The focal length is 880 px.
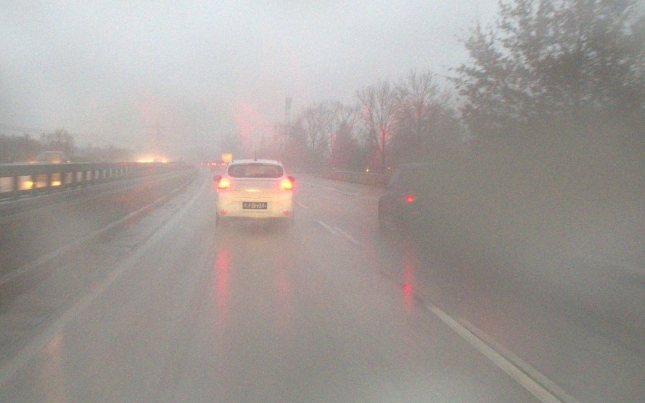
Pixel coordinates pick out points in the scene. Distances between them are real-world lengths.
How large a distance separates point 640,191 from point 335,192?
65.4 feet

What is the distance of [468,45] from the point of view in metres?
40.9

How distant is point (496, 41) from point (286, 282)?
28551mm

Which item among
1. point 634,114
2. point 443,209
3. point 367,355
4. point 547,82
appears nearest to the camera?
point 367,355

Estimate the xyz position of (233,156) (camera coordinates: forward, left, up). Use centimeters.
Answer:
(1813, 184, 88)

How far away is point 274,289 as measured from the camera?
18.0 metres

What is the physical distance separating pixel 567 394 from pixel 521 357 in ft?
3.45

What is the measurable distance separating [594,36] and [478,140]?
19211mm

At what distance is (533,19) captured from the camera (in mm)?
42479

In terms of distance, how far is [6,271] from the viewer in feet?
34.6

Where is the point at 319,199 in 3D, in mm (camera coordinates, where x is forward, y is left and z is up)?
(18086, 58, 44)

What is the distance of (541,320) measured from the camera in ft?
27.9

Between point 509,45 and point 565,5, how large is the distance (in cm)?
396

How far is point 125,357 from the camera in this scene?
6.77 metres

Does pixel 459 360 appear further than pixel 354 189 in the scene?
No

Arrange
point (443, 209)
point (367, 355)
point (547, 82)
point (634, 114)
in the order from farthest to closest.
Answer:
point (547, 82)
point (634, 114)
point (443, 209)
point (367, 355)

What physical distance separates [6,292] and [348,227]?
30.3 feet

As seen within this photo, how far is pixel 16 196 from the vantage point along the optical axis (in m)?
14.7

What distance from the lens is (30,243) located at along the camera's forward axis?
1371 centimetres

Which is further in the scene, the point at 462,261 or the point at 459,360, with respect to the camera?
the point at 462,261

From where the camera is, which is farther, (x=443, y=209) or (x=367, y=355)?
(x=443, y=209)

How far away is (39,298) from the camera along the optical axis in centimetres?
924

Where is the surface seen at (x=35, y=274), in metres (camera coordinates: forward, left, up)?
(10.88, 3.57, -0.87)
